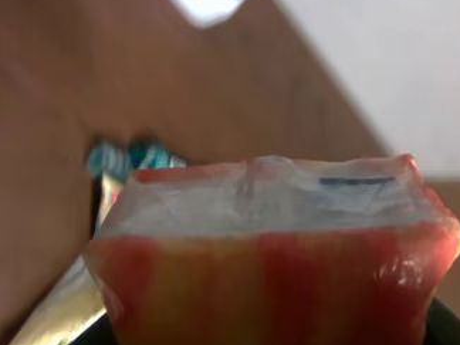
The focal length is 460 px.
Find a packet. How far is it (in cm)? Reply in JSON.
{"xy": [274, 267], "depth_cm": 6.2}
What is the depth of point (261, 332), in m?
0.064
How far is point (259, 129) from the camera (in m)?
0.666
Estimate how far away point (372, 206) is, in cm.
7.0
